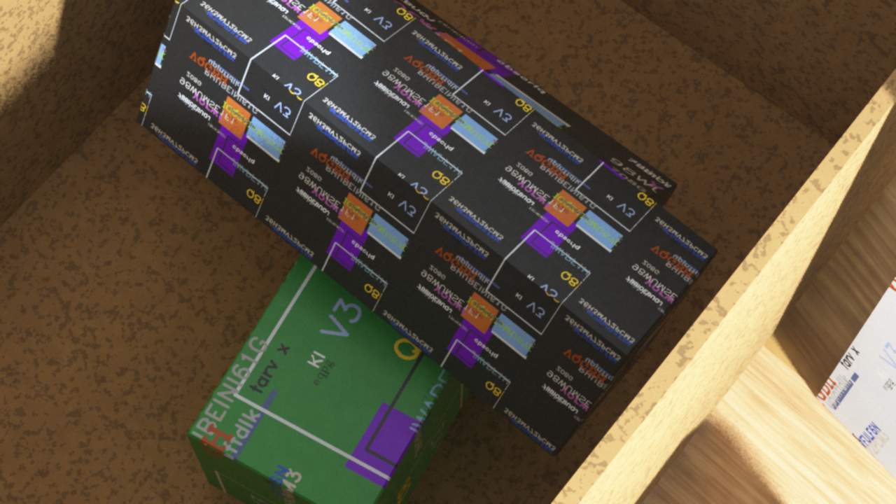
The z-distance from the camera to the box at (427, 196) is 0.613 metres.
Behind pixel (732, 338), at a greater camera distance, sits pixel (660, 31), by 0.214 metres.
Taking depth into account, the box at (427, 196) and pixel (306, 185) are 0.054 metres apart.
